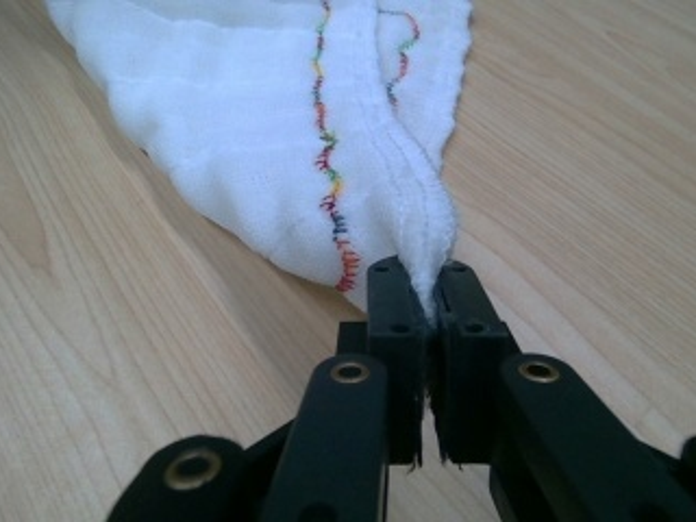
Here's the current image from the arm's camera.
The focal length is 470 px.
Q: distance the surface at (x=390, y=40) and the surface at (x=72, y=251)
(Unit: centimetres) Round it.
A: 17
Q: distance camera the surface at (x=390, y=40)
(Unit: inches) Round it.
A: 9
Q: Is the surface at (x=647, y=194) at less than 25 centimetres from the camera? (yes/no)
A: Yes.
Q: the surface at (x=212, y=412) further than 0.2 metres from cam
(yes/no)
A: No.
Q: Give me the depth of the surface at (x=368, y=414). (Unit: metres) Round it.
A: 0.06
